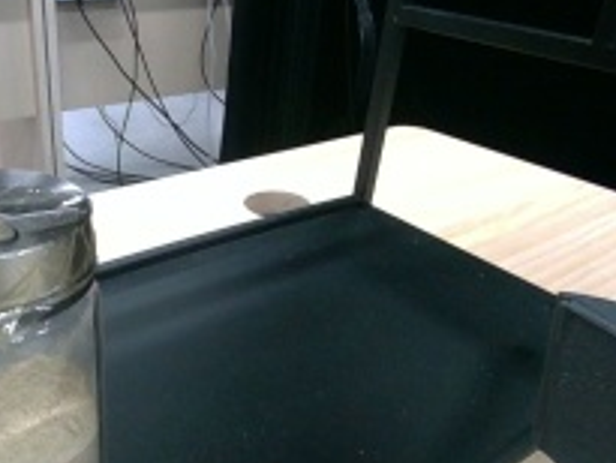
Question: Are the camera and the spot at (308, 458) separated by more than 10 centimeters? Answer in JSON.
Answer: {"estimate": true}

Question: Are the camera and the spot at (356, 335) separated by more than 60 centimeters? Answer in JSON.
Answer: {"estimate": false}

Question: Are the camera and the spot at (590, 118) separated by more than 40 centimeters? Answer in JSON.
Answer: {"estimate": true}

